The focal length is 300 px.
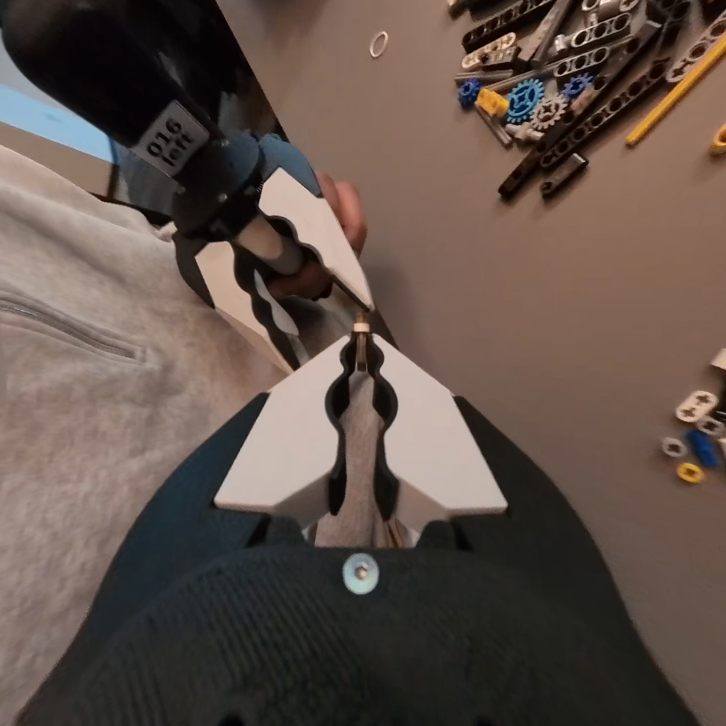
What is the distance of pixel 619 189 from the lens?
15.5cm

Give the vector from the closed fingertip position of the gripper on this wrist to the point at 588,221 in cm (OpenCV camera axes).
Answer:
(12.1, -6.2, 1.1)

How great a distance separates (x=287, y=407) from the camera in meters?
0.089

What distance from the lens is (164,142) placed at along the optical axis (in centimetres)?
17.5

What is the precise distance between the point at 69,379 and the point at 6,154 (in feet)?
0.563

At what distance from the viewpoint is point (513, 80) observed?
179 mm

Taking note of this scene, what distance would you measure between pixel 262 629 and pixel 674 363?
19.4cm

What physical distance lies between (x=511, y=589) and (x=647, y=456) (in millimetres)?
156

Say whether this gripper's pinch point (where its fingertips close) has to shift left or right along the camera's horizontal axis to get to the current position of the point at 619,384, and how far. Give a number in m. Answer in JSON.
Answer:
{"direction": "right", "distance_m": 0.132}

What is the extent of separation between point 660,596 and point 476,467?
0.167 meters

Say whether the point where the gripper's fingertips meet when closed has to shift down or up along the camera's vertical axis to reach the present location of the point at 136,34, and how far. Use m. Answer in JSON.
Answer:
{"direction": "up", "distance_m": 0.129}

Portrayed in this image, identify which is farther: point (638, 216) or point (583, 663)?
point (638, 216)

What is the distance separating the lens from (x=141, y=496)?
17.7 centimetres

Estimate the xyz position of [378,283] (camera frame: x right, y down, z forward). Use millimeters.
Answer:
(13, -66, 253)

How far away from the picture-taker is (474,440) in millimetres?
79

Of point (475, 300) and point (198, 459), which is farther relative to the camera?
point (475, 300)

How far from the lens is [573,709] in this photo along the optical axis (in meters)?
0.038

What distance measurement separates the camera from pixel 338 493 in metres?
0.075

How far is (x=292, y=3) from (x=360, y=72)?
0.146 meters

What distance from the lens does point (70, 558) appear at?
148mm

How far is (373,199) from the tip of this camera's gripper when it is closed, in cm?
15.8

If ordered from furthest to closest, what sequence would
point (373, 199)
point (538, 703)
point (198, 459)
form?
1. point (373, 199)
2. point (198, 459)
3. point (538, 703)

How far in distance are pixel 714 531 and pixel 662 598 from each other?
0.137ft

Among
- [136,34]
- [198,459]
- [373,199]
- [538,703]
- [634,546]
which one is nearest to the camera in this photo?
[538,703]

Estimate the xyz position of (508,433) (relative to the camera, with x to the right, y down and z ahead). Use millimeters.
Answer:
(92, 44, 192)

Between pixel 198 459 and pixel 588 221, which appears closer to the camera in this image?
pixel 198 459

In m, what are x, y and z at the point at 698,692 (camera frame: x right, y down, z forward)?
(0.156, 0.153, 0.141)
